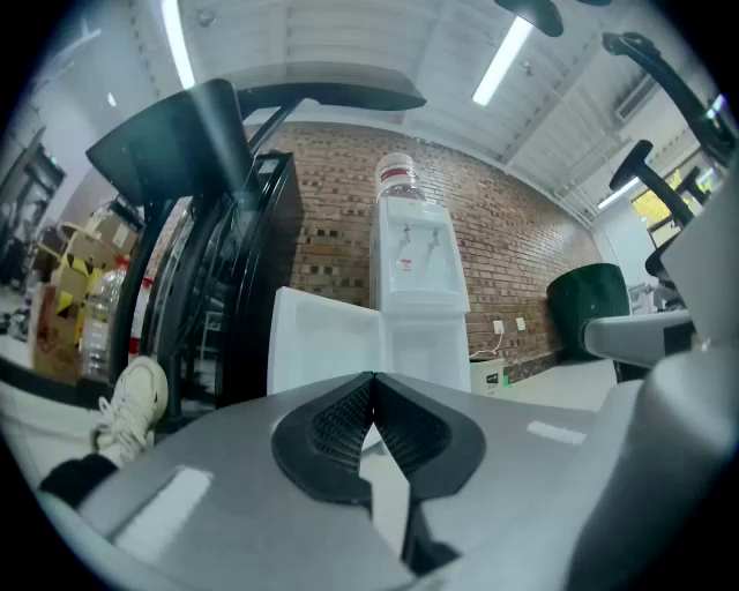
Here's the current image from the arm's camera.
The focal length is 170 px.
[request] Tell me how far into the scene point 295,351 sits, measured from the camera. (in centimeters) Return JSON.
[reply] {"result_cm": 28.8}
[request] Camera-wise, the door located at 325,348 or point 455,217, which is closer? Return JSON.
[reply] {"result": "door located at 325,348"}
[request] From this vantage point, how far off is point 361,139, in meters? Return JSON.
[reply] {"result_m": 1.345}
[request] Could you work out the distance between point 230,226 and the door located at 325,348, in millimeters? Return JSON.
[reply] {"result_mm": 390}
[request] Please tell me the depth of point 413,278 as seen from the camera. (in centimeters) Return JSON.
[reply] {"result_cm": 55.4}
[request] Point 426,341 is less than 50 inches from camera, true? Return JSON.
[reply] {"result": true}
